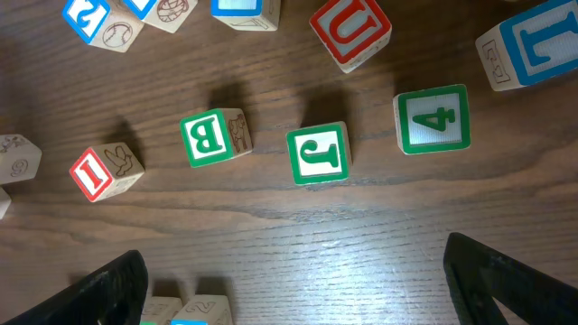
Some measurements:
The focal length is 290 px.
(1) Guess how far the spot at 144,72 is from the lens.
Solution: 21.3 cm, roughly.
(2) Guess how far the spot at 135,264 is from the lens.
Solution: 8.9 cm, roughly.
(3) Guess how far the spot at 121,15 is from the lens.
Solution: 18.6 cm, roughly.
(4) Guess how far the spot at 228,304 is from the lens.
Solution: 22.2 cm, roughly.
